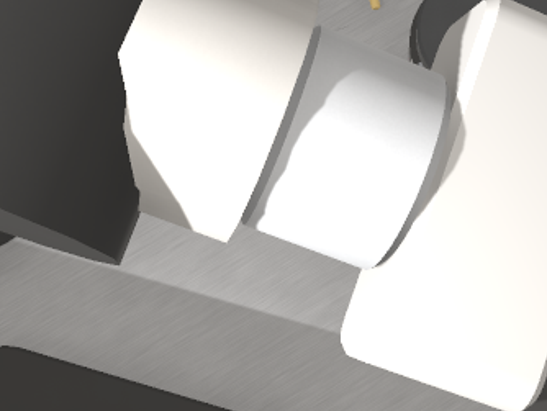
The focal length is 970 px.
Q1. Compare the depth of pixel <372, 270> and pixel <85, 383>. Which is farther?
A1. pixel <85, 383>

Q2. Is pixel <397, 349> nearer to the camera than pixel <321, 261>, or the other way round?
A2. pixel <397, 349>

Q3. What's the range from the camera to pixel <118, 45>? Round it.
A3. 9 inches

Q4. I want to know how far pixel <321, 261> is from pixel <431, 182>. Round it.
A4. 15 inches

